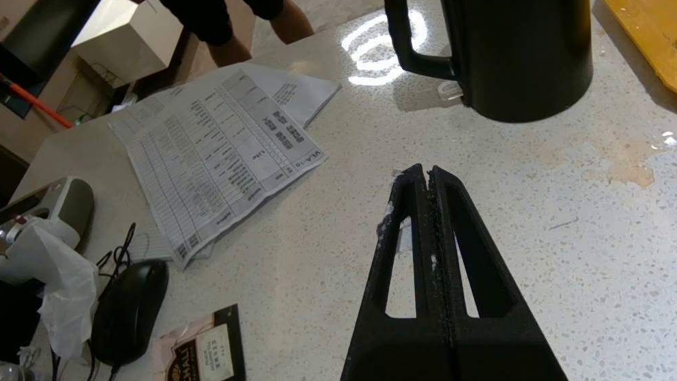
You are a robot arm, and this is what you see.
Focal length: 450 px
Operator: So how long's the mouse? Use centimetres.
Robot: 11.0
